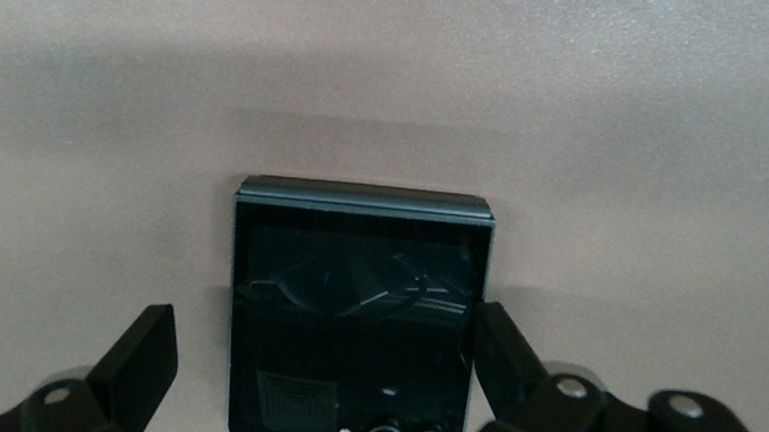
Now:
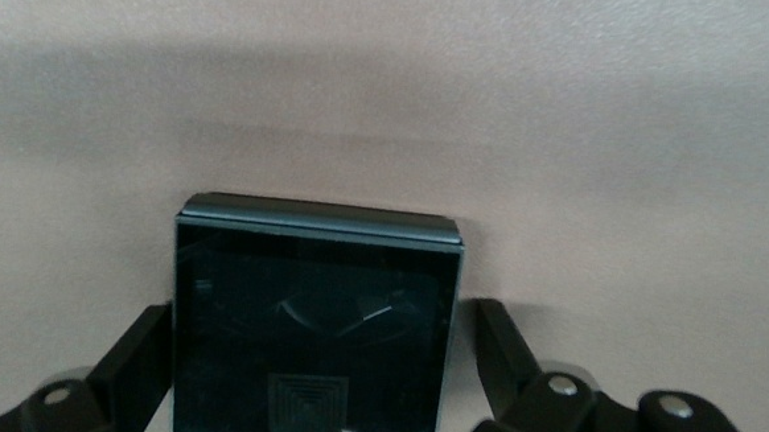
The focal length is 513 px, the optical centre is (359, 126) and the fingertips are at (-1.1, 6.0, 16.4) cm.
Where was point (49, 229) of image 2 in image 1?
[92, 214]
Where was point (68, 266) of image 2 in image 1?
[107, 248]
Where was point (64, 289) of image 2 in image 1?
[102, 270]
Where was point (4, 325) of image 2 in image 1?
[47, 301]
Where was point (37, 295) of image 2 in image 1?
[78, 274]
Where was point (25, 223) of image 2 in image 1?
[70, 209]
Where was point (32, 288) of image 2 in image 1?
[74, 268]
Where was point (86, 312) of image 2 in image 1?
[122, 291]
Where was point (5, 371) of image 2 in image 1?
[48, 344]
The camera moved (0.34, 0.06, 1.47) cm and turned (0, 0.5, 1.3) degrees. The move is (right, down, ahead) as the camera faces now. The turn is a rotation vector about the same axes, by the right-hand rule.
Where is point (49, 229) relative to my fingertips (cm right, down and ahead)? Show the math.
In image 1: (92, 214)
Lens distortion: small
With the camera's turn undone = (92, 214) rotated by (0, -0.5, -1.3) degrees = (88, 221)
Parallax in x = 88 − 49 = 39 px
Pixels from centre = 88 − 359 = -271 px
Depth = (focal length × move right − pixels from centre × move ahead) ÷ parallax = (513 × 0.34 − (-271) × 1.47) ÷ 39 = (174.42 − (-398.37)) ÷ 39 = 572.79 ÷ 39 = 14.7 cm
Right of the camera = (x − centre x) × depth ÷ focal length = (49 − 359) × 14.7 ÷ 513 = -8.9 cm
Down from the camera = (y − centre y) × depth ÷ focal length = (229 − 126) × 14.7 ÷ 513 = 3.0 cm
Offset = (right, down, depth) − fingertips = (-8.9, 3.0, 14.7) − (-1.1, 6.0, 16.4) = (-7.8, -3.0, -1.7) cm
Would the fingertips close on that exact spot? no
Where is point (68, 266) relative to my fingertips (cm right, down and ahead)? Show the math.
In image 1: (107, 248)
Lens distortion: small
With the camera's turn undone = (107, 248) rotated by (0, -0.5, -1.3) degrees = (104, 254)
Parallax in x = 104 − 68 = 36 px
Pixels from centre = 104 − 359 = -255 px
Depth = (focal length × move right − pixels from centre × move ahead) ÷ parallax = (513 × 0.34 − (-255) × 1.47) ÷ 36 = (174.42 − (-374.85)) ÷ 36 = 549.27 ÷ 36 = 15.3 cm
Right of the camera = (x − centre x) × depth ÷ focal length = (68 − 359) × 15.3 ÷ 513 = -8.7 cm
Down from the camera = (y − centre y) × depth ÷ focal length = (266 − 126) × 15.3 ÷ 513 = 4.2 cm
Offset = (right, down, depth) − fingertips = (-8.7, 4.2, 15.3) − (-1.1, 6.0, 16.4) = (-7.6, -1.8, -1.1) cm
Would the fingertips close on that exact spot? no
